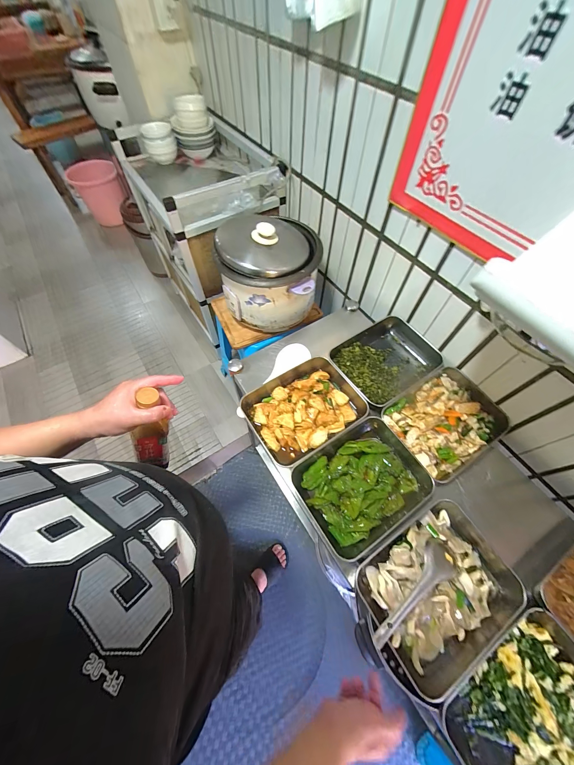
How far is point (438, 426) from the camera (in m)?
0.615
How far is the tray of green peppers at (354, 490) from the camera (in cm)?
60.2
